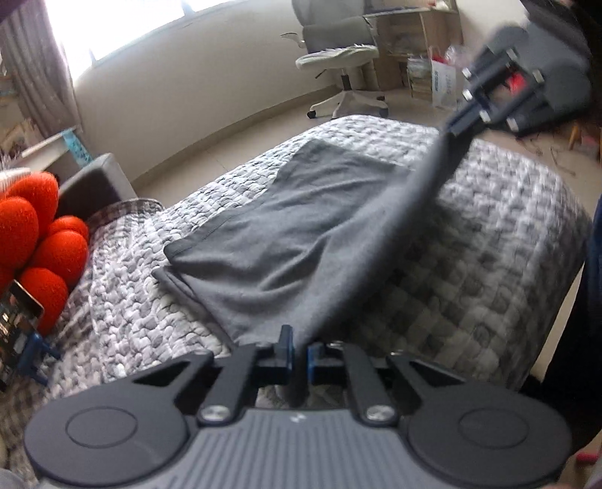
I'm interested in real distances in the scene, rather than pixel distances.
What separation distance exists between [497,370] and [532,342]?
65 millimetres

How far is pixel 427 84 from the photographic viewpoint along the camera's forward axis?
59.96 inches

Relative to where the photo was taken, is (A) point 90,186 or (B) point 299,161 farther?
(A) point 90,186

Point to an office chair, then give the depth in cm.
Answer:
(338, 60), 127.2 cm

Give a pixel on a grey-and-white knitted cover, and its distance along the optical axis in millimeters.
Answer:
(489, 263), 211 millimeters

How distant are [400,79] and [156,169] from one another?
7.137 feet

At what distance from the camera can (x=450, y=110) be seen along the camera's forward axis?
144.6 cm

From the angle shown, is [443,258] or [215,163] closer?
[443,258]

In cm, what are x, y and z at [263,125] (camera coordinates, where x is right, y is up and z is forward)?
(-26.2, 108.0, 198.9)

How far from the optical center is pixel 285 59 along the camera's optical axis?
1863 mm

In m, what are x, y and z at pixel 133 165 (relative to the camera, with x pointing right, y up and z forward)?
(-1.238, 0.749, 1.769)

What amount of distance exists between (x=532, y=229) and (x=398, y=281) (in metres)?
0.169

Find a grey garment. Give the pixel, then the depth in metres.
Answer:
(301, 240), 0.268 metres

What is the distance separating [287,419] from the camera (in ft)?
0.189

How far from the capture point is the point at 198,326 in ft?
0.823

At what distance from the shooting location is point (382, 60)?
5.922ft

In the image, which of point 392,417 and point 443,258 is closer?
point 392,417

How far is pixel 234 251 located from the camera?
288mm

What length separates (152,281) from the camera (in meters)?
0.316

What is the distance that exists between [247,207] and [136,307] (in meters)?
0.187
